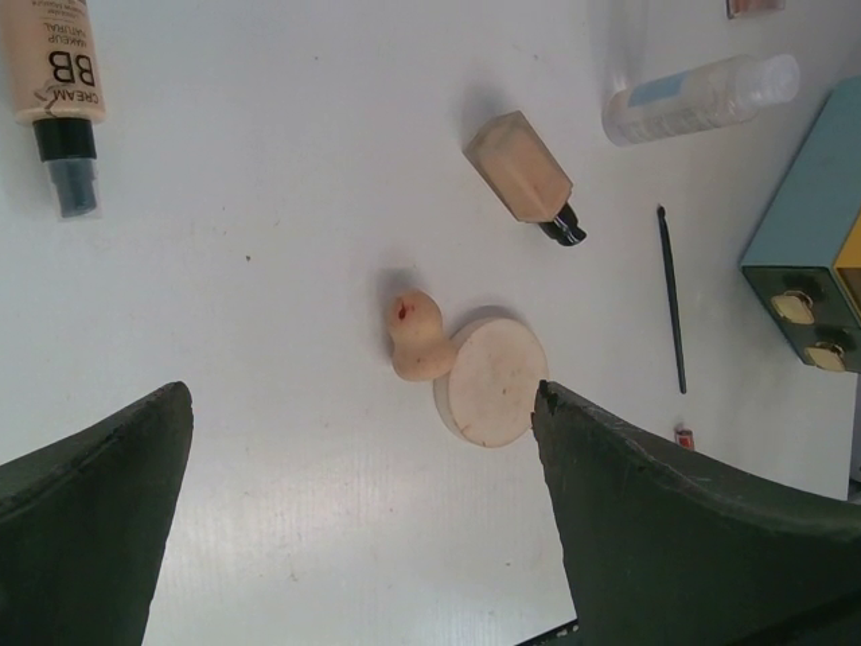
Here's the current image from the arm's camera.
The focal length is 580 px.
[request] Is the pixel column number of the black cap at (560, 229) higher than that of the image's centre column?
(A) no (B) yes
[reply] (B)
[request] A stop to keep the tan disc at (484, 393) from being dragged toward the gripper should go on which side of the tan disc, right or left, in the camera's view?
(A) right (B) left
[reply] (B)
